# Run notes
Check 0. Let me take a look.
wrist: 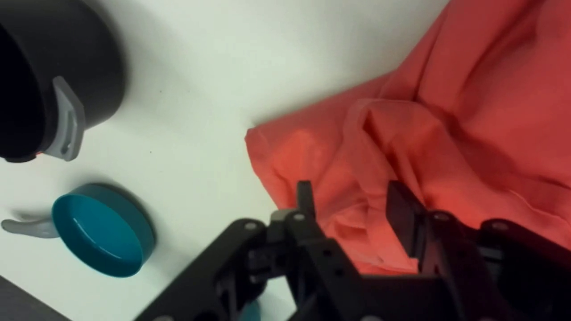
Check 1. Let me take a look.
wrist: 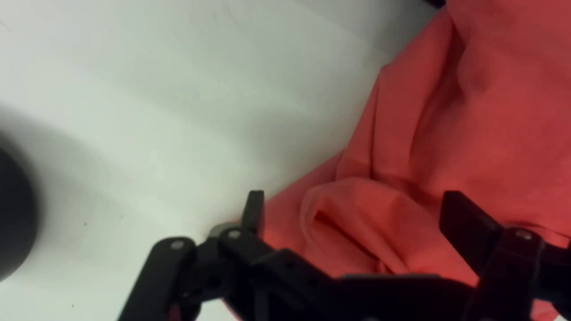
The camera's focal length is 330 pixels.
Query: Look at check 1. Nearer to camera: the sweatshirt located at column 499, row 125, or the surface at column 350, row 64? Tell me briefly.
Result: Going with the sweatshirt located at column 499, row 125.
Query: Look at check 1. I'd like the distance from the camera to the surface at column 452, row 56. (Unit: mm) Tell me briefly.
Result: It's about 182mm away.
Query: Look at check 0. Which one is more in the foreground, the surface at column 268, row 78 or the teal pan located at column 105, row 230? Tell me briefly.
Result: The surface at column 268, row 78, it seems.
